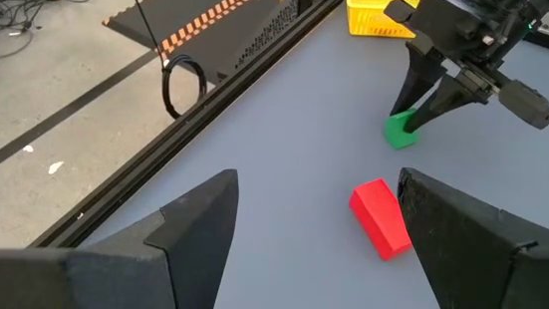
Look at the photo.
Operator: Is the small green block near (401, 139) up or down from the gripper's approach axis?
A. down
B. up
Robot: A.
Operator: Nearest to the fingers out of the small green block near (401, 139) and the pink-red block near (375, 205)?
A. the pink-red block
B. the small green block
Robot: A.
